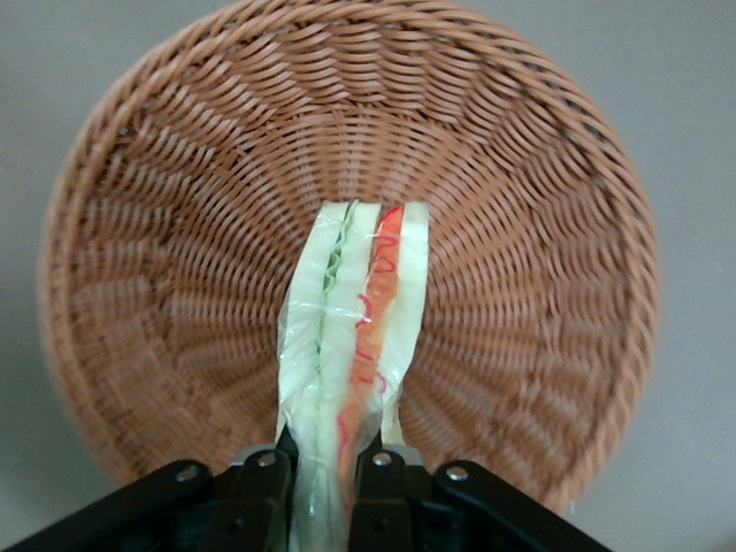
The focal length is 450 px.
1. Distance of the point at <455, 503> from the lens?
102 mm
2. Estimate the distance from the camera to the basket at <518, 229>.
242 mm
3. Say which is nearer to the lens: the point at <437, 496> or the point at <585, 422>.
the point at <437, 496>
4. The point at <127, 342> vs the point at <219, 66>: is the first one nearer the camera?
no
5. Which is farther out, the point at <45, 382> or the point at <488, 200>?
the point at <45, 382>
